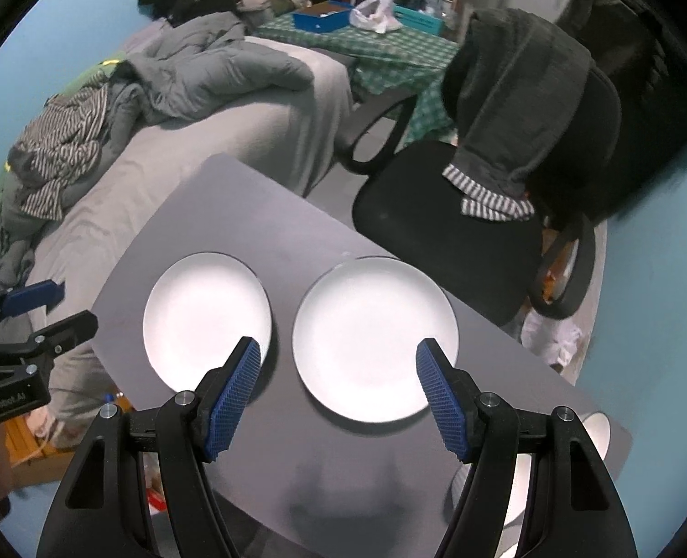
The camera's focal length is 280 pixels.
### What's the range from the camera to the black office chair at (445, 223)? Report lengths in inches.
Around 24.0 inches.

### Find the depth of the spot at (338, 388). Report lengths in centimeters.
It's about 27.6 centimeters away.

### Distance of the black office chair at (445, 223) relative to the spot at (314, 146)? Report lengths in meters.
Somewhere around 0.659 meters.

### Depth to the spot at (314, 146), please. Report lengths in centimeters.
The camera is 101.0 centimeters from the spot at (314, 146).

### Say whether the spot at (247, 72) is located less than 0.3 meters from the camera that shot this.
No.

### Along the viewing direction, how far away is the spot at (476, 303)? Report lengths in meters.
It's about 0.557 meters away.

